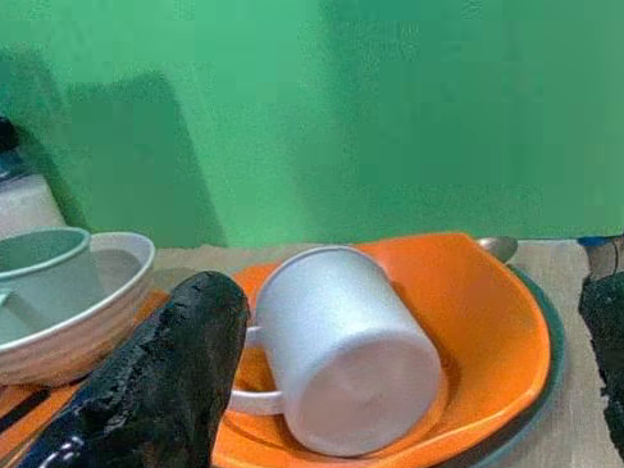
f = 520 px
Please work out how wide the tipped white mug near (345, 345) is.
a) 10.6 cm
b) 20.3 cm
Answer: a
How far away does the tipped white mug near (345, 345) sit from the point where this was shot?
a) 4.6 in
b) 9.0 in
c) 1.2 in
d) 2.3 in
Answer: b
